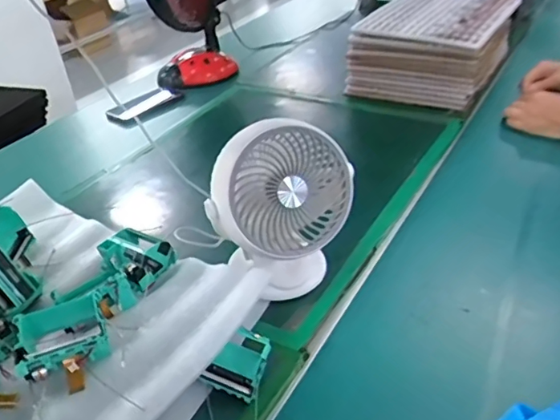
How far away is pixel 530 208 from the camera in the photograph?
3.215ft

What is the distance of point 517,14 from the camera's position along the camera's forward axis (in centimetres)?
158.4

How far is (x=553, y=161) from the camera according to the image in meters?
0.866

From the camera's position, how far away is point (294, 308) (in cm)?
61.8

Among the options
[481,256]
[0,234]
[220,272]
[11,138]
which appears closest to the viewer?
[220,272]

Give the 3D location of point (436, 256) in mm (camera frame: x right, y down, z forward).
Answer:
(340, 101, 1168)

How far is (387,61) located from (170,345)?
0.806 metres

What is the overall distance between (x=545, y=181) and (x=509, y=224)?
0.518ft

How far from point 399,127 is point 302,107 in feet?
0.695

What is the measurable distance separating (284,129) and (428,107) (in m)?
0.628

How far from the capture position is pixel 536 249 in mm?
1062

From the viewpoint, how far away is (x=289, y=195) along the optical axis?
1.729 feet

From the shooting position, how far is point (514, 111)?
1.007m

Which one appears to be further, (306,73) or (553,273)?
(306,73)

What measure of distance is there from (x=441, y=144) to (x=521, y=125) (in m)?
0.149

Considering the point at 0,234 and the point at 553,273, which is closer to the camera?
the point at 0,234

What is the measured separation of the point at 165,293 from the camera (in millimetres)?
523

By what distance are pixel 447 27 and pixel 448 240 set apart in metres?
0.429

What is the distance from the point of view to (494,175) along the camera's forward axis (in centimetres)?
95.0

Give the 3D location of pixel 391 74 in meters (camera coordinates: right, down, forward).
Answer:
(0.227, -0.278, 1.095)

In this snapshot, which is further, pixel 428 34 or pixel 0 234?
pixel 428 34

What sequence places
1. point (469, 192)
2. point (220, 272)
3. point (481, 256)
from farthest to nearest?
point (481, 256), point (469, 192), point (220, 272)

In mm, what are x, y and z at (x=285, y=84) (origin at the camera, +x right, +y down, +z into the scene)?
(13, -317, 1354)
